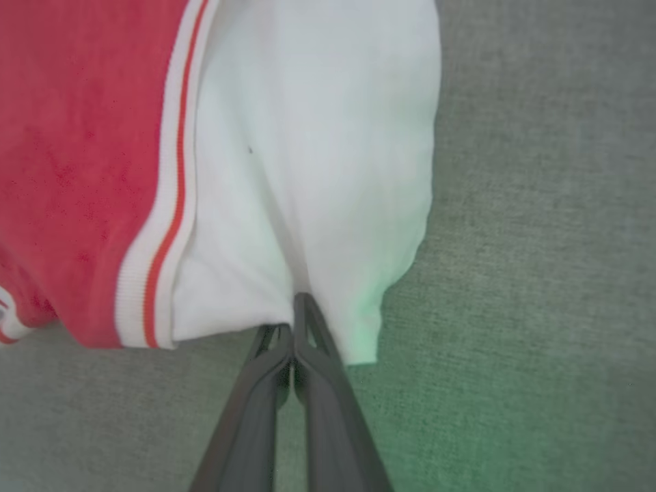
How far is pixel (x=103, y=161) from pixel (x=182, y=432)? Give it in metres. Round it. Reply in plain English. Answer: Looks like 0.11 metres.
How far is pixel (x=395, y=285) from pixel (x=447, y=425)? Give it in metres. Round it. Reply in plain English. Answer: Looks like 0.05 metres.
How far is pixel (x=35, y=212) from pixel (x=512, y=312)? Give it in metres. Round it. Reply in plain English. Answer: Looks like 0.18 metres.
